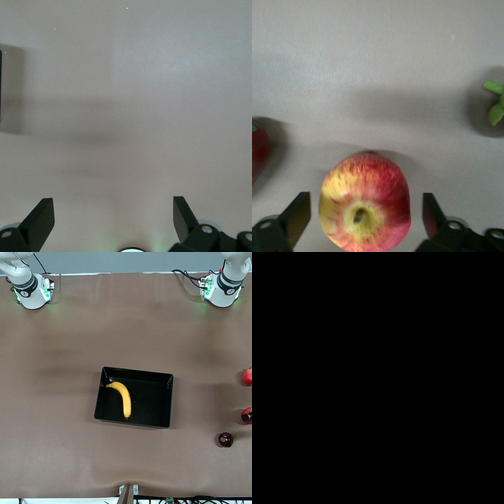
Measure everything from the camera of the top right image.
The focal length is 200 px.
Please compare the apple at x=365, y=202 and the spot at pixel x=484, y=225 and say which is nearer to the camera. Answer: Should be the apple at x=365, y=202.
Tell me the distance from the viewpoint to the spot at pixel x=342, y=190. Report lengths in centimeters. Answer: It's 13.9 cm away.
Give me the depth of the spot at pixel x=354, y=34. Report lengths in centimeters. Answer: About 18.1 cm from the camera.
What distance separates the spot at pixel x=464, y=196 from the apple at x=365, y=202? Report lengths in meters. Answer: It comes to 0.116 m.
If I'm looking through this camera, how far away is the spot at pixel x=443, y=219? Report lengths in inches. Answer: About 4.6 in.
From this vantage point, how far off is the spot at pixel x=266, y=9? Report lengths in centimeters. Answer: I'd estimate 18.0 cm.
